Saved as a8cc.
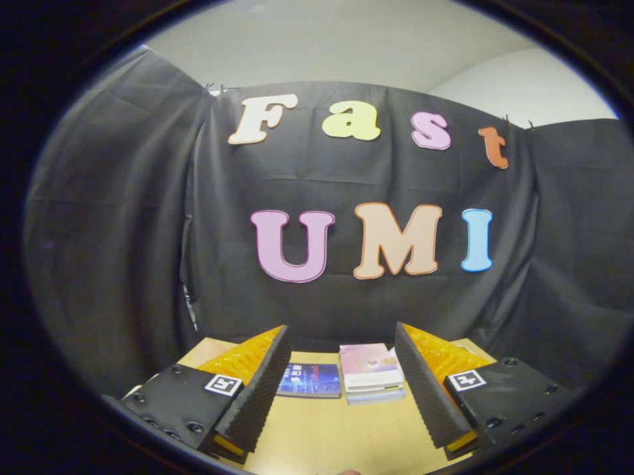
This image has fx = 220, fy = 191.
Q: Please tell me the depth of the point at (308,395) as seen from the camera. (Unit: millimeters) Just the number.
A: 426
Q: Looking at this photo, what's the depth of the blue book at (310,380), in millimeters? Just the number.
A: 492
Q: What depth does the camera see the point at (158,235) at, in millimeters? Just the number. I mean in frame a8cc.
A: 673
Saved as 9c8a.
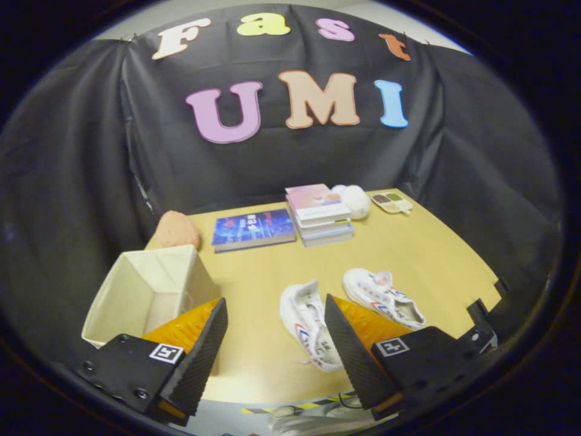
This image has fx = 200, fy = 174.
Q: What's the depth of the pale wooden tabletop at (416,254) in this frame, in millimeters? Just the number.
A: 512
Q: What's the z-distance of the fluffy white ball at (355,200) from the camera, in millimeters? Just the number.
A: 641
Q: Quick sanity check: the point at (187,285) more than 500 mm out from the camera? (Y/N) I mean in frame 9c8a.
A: N
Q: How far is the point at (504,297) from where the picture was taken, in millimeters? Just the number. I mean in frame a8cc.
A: 723
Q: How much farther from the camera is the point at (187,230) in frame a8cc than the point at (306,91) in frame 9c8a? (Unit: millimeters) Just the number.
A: 120
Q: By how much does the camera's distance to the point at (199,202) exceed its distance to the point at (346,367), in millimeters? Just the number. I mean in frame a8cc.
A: 299
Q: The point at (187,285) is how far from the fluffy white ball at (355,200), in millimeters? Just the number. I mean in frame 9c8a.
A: 566
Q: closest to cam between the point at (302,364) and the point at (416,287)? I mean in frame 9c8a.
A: point at (302,364)
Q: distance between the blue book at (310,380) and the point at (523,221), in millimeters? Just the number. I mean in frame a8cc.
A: 1217
